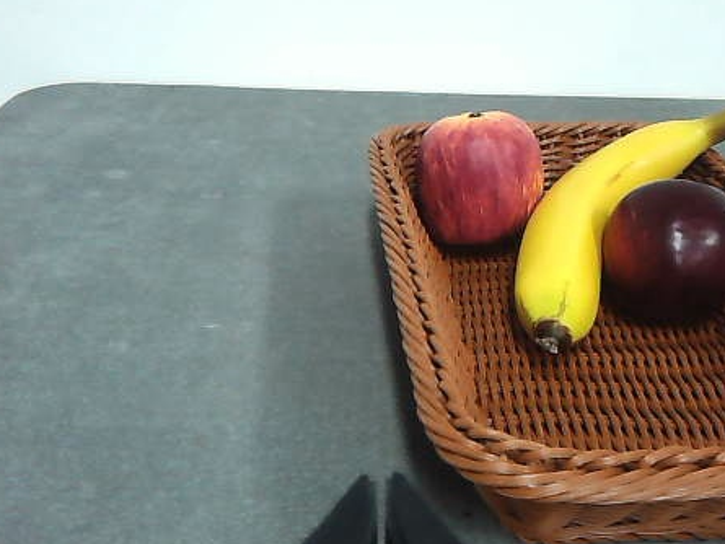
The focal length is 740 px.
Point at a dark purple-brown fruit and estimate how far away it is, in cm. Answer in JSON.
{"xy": [675, 235], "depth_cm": 33.1}
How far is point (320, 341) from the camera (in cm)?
36.0
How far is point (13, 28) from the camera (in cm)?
67.0
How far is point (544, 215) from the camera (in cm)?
37.2
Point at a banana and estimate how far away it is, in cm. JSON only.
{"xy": [559, 251], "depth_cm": 34.3}
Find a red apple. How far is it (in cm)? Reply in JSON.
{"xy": [479, 170], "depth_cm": 37.7}
